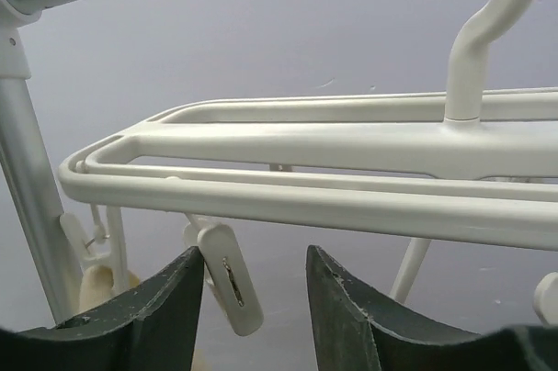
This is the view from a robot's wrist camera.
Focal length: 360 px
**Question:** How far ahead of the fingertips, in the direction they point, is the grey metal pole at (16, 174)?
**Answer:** Roughly 3.5 cm

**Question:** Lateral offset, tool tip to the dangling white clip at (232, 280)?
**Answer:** Left: 0.9 cm

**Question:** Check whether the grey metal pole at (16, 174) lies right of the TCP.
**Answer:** No

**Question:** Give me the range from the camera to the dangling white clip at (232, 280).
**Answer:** Roughly 14.1 cm

